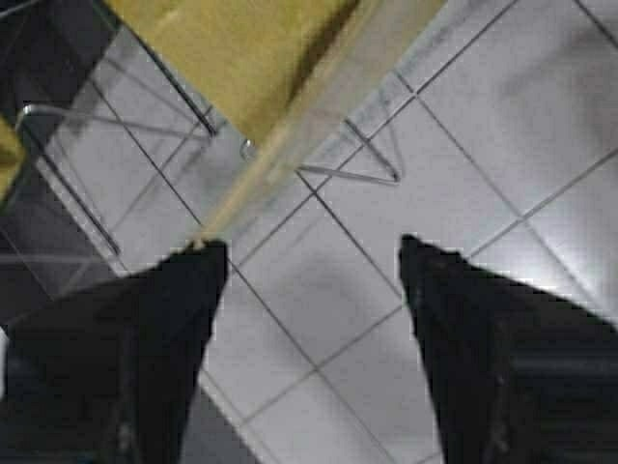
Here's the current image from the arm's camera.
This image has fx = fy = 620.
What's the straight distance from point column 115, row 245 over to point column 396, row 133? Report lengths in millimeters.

748 millimeters.

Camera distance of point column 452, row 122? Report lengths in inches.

42.2 inches.

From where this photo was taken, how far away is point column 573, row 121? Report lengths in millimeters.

997 millimeters.

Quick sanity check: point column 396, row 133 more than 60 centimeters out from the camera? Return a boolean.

True

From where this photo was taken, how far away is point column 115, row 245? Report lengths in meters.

1.466 meters.

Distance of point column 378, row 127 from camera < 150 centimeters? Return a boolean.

True

